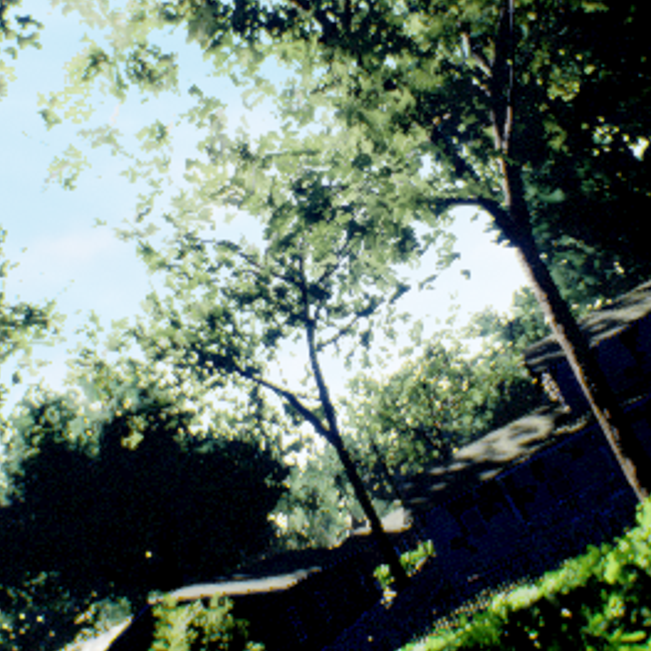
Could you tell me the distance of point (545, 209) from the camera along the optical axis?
3478 centimetres

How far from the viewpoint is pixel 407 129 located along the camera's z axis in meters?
17.9

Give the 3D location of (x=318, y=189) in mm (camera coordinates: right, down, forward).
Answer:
(-150, -3334, 18639)

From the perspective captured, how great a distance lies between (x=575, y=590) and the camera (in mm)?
15057

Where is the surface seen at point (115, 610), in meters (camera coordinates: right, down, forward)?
(-17.51, 23.33, 70.14)

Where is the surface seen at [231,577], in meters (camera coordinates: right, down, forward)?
(-4.98, 13.28, 44.73)

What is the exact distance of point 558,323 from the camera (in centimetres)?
1947

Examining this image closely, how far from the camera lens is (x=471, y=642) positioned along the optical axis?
15.1 metres

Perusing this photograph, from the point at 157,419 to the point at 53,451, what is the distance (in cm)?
1175

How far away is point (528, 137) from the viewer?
34918 millimetres

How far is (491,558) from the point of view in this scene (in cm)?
4322

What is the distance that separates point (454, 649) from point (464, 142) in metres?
22.9

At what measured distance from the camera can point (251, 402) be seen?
191 feet

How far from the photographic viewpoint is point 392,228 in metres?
21.3
